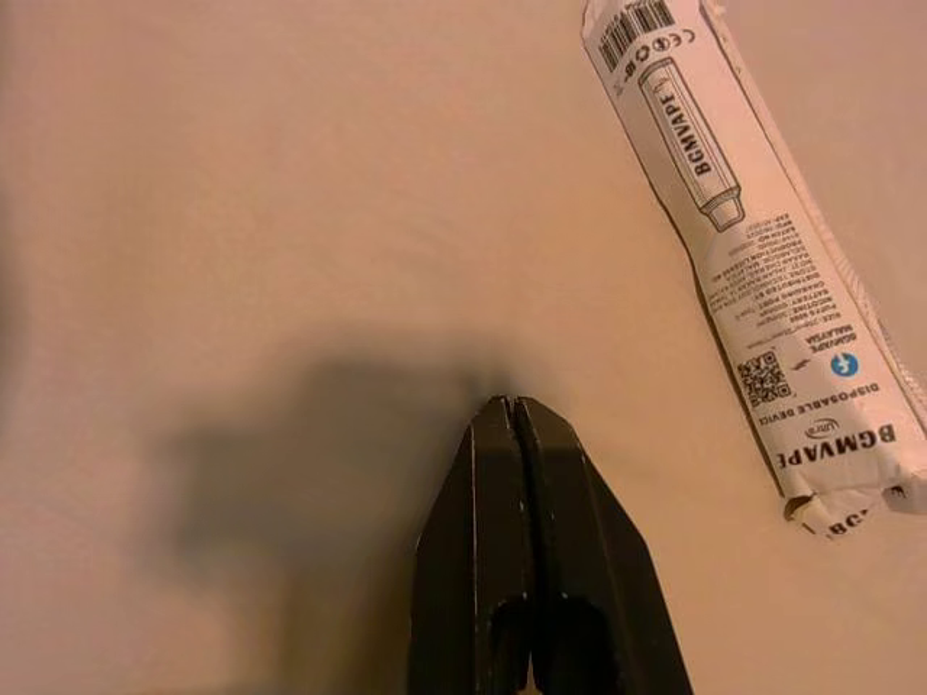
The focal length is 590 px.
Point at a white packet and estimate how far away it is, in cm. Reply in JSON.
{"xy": [837, 411], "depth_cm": 10.5}
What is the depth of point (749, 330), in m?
0.116
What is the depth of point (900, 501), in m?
0.102
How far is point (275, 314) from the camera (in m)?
0.103
